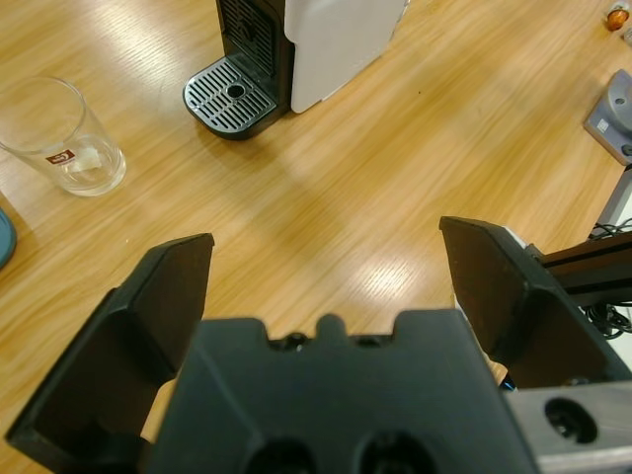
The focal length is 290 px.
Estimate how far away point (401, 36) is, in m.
0.423
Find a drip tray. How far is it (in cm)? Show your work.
Pixel: (222, 98)
Edges: (197, 74), (253, 125)
Apparent span = √((253 − 197)² + (125 − 74)²) = 76 px
Real span ≈ 8.3 cm
Distance from the camera = focal length × real span ÷ apparent span = 290 × 8.3 ÷ 76 = 31.7 cm
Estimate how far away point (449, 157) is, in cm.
38.6
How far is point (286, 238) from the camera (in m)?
0.319
